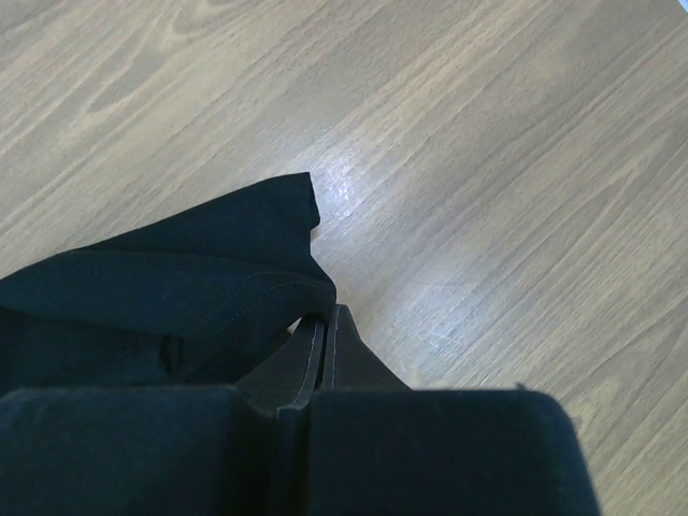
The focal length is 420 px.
Operator: Depth reading at the spot at pixel (x=614, y=237)? In m, please. Answer in JSON.
Robot: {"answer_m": 0.229}
Operator: Looking at this photo, what's the depth of the spot at pixel (x=513, y=432)? In m, please. Answer in JSON.
Robot: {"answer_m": 0.032}
Operator: Answer this for the image: the spot at pixel (x=57, y=261) closer to the camera than the spot at pixel (x=598, y=309)? Answer in JSON.
Robot: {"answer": true}
Operator: Report the point-to-point distance between the spot at pixel (x=145, y=186) and the spot at pixel (x=57, y=261). In m, please. Answer in JSON.
Robot: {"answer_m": 0.052}
Operator: Compute the depth of the spot at pixel (x=145, y=186) in camera coordinates. In m, please. Answer in JSON.
Robot: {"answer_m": 0.208}
Operator: Depth reading at the spot at pixel (x=356, y=260)? In m, please. Answer in JSON.
Robot: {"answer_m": 0.216}
Operator: Where along the depth axis is the spot at pixel (x=612, y=372), counting from the camera? In m, please. Answer in JSON.
Robot: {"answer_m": 0.227}
